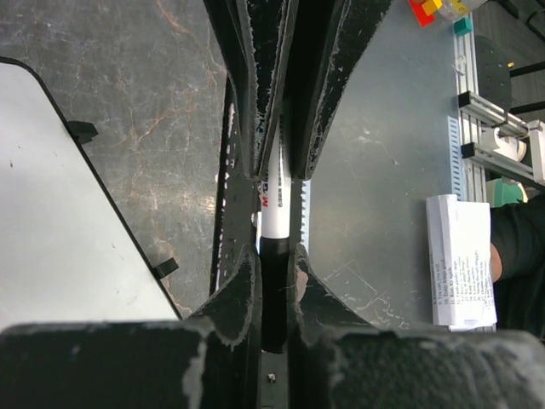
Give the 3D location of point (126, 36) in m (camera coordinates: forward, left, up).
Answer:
(0.409, 0.162, 0.186)

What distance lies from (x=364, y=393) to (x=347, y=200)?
0.525 metres

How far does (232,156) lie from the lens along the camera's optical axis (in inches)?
17.97

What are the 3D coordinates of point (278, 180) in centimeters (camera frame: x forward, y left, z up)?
(12.2, -0.2, 0.8)

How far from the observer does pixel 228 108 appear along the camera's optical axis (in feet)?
1.523

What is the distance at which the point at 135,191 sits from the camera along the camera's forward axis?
38.8 centimetres

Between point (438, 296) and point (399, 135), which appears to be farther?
point (399, 135)

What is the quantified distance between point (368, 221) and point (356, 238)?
0.122 ft

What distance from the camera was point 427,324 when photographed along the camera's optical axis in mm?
594

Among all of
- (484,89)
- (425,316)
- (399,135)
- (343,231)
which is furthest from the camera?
(484,89)

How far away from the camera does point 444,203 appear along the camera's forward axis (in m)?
0.615

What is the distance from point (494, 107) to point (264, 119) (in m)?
0.857

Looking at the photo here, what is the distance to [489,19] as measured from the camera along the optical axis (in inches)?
112.79

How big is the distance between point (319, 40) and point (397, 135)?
0.588m

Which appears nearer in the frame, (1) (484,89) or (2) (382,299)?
(2) (382,299)

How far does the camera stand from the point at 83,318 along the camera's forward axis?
0.859ft

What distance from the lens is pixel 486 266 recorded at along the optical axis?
65.8 centimetres

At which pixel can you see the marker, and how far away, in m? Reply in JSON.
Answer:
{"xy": [274, 204], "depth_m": 0.124}
